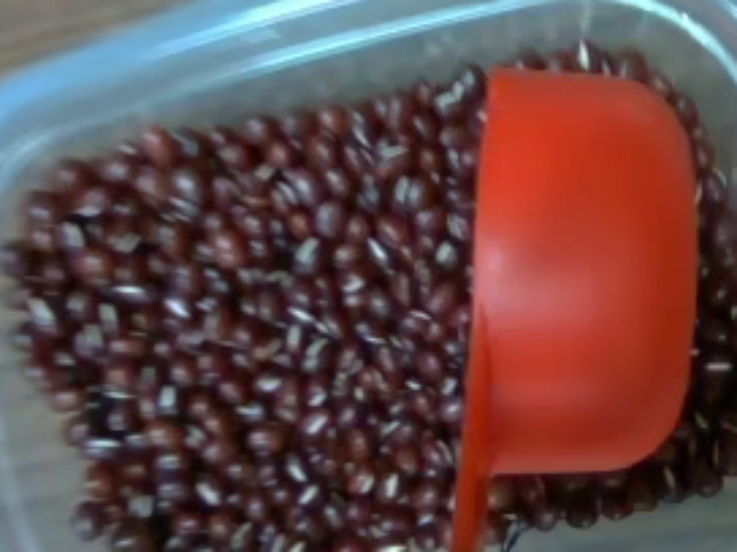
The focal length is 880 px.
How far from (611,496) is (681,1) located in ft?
0.362

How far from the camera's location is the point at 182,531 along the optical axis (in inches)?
7.08

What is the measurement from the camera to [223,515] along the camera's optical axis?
17.9 centimetres

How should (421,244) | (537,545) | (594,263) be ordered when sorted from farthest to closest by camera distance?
(537,545), (421,244), (594,263)

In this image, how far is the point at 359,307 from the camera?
0.555 feet

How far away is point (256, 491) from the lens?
0.582ft

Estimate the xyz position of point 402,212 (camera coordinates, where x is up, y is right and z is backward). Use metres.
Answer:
(0.012, 0.007, -0.166)

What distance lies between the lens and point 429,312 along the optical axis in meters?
0.165

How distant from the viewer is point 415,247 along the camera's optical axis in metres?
0.165

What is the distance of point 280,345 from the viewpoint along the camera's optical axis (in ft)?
0.572

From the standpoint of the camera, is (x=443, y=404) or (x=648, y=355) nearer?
(x=648, y=355)

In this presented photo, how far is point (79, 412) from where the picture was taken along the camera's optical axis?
0.181 m

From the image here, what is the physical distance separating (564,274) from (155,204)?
92mm

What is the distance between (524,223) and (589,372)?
0.021 metres

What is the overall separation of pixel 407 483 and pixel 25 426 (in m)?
0.086

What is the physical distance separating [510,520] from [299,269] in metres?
0.065

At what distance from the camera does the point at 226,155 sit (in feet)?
0.563

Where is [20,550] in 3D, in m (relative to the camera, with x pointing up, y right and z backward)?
(-0.049, -0.061, -0.164)

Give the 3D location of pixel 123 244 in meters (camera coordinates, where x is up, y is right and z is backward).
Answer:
(0.006, -0.045, -0.175)

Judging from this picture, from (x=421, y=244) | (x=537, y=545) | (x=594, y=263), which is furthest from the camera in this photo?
(x=537, y=545)

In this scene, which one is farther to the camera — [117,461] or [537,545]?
[537,545]

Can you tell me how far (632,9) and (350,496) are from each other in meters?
0.123

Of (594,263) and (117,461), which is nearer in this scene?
(594,263)
